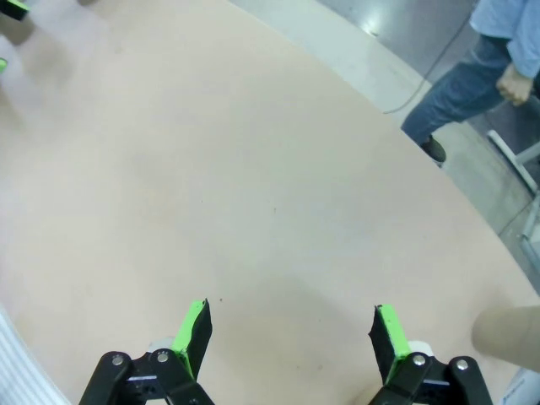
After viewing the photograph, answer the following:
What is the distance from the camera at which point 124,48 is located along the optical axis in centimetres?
38.3

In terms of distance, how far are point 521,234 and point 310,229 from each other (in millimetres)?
1725

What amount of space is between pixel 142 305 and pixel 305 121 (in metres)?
0.300

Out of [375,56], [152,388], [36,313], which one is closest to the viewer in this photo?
[152,388]

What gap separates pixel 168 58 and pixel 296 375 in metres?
0.451

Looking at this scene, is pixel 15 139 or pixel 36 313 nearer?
pixel 36 313

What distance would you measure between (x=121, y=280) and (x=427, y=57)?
1.935 metres

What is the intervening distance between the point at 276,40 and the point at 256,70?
2.59 inches

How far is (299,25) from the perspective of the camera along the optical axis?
1438 mm

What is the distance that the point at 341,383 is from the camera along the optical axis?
1.017ft

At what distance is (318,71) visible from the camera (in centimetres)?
38.5

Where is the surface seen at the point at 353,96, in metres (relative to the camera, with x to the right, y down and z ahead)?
(0.117, -0.162, 0.379)

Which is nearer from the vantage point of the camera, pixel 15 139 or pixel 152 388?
pixel 152 388

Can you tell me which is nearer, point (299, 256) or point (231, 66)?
point (299, 256)

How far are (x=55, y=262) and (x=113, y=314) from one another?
0.108m

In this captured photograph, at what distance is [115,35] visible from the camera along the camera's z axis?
1.273 feet

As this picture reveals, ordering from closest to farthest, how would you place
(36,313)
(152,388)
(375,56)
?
(152,388) → (36,313) → (375,56)

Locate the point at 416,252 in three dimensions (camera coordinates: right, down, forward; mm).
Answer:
(184, 47, 342)

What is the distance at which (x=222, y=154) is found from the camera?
0.355 m

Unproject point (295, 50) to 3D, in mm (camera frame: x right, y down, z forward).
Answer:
(40, -238, 391)

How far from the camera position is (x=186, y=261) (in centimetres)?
33.0

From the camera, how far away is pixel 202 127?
1.182ft

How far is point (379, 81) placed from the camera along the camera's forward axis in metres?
1.413
